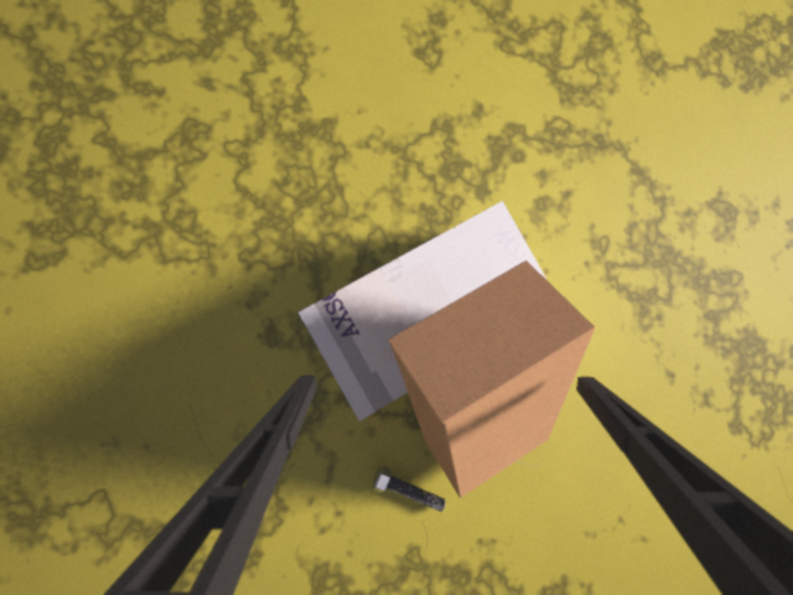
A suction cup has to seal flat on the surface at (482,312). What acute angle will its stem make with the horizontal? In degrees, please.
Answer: approximately 56°
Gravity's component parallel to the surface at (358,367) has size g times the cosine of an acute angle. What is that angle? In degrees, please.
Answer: approximately 90°
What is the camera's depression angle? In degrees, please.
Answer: approximately 81°
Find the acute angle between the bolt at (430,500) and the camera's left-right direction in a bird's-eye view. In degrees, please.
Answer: approximately 25°
